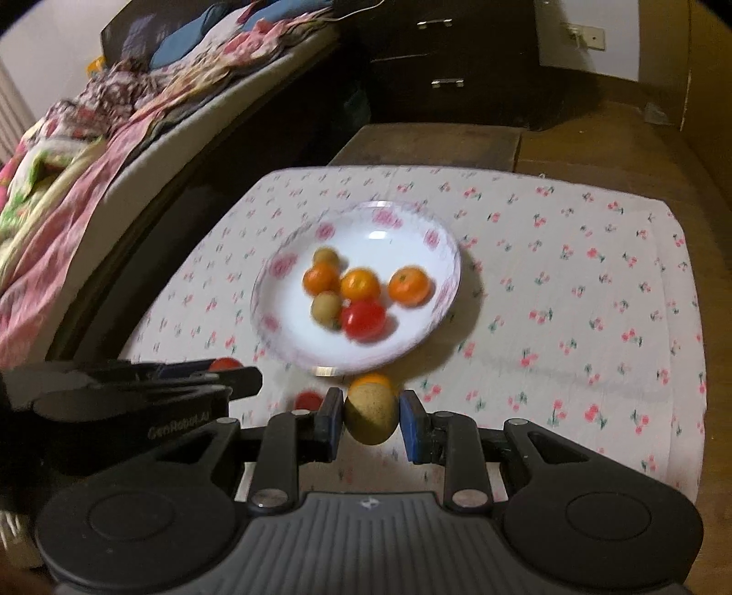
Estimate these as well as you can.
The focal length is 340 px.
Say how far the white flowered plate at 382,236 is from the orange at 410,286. 3.4 inches
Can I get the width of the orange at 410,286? 1.3 inches
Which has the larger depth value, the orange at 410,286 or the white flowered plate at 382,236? The white flowered plate
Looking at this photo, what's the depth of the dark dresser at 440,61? 29.9 inches
